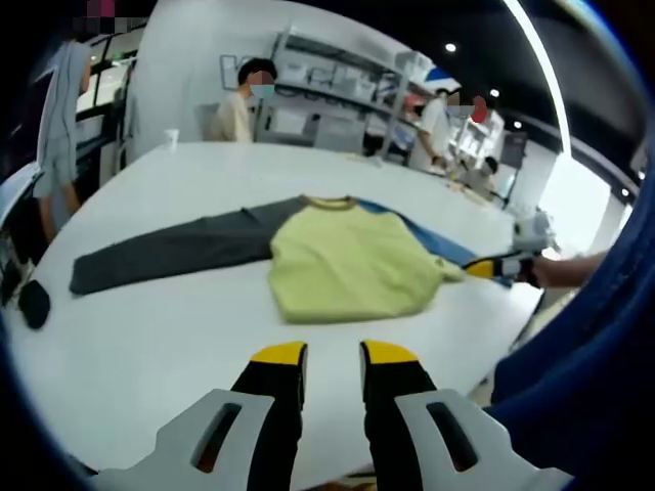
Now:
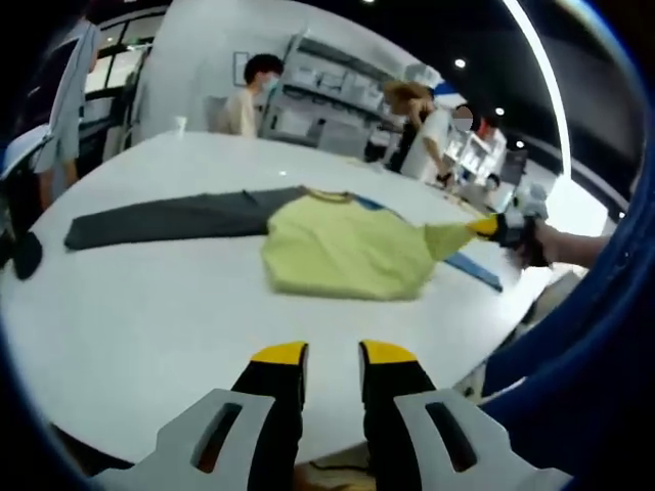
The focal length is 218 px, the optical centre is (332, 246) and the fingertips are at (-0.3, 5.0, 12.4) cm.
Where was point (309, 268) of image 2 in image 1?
[317, 293]
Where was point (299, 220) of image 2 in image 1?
[303, 239]
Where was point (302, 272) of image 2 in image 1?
[310, 298]
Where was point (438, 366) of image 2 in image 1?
[448, 377]
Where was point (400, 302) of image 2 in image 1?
[411, 316]
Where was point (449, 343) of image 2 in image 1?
[459, 352]
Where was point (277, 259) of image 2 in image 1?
[285, 286]
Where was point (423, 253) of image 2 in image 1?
[431, 263]
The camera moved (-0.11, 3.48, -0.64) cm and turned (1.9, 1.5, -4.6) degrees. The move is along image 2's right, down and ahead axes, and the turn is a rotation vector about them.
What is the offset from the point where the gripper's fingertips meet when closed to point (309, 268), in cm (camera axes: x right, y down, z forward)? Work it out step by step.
Same point in image 1: (317, 293)
Lens distortion: small
Corrected for the turn = (317, 293) rotated by (-1.9, -1.5, 4.6) degrees = (307, 299)
Disparity in y = 299 − 268 = 31 px
Pixels from centre = 299 − 246 = 53 px
Depth = (focal length × move down − pixels from centre × move ahead) ÷ disparity = (218 × 3.48 − 53 × (-0.64)) ÷ 31 = (758.64 − (-33.92)) ÷ 31 = 792.56 ÷ 31 = 25.6 cm
Right of the camera = (x − centre x) × depth ÷ focal length = (309 − 332) × 25.6 ÷ 218 = -2.7 cm
Down from the camera = (y − centre y) × depth ÷ focal length = (268 − 246) × 25.6 ÷ 218 = 2.6 cm
From the fingertips = (right, down, depth) − fingertips = (-2.7, 2.6, 25.6) − (-0.3, 5.0, 12.4) = (-2.4, -2.4, 13.2) cm
Between the fingers? no
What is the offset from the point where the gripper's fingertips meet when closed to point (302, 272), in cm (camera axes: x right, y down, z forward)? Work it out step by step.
Same point in image 1: (310, 298)
Lens distortion: small
Corrected for the turn = (310, 298) rotated by (-1.9, -1.5, 4.6) degrees = (300, 304)
Disparity in y = 304 − 272 = 32 px
Pixels from centre = 304 − 246 = 58 px
Depth = (focal length × move down − pixels from centre × move ahead) ÷ disparity = (218 × 3.48 − 58 × (-0.64)) ÷ 32 = (758.64 − (-37.12)) ÷ 32 = 795.76 ÷ 32 = 24.9 cm
Right of the camera = (x − centre x) × depth ÷ focal length = (302 − 332) × 24.9 ÷ 218 = -3.4 cm
Down from the camera = (y − centre y) × depth ÷ focal length = (272 − 246) × 24.9 ÷ 218 = 3.0 cm
From the fingertips = (right, down, depth) − fingertips = (-3.4, 3.0, 24.9) − (-0.3, 5.0, 12.4) = (-3.1, -2.0, 12.5) cm
Between the fingers? no
